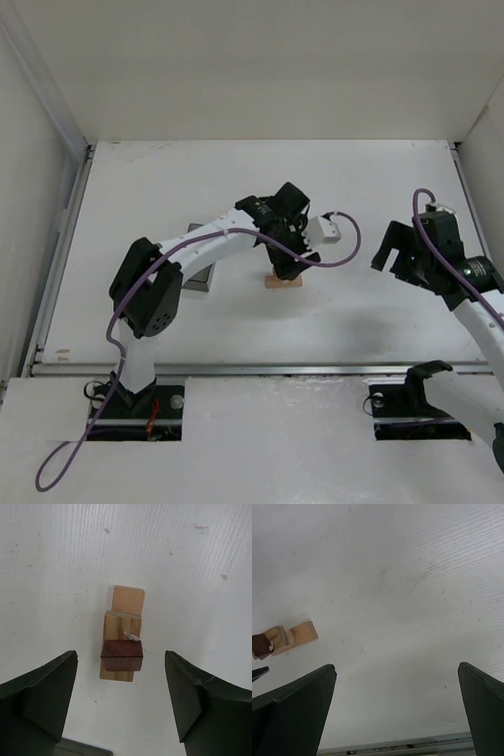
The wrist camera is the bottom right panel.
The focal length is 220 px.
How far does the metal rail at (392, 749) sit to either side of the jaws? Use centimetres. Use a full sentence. Seen from the wrist camera, the metal rail at (392, 749) is offset from the fingertips by 1.4 cm to the left.
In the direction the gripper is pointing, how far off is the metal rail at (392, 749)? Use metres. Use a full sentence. The approach-axis offset between the TCP and the metal rail at (392, 749) is 0.011 m.
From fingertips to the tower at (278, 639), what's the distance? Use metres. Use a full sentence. Measured from the fingertips, the tower at (278, 639) is 0.223 m away.
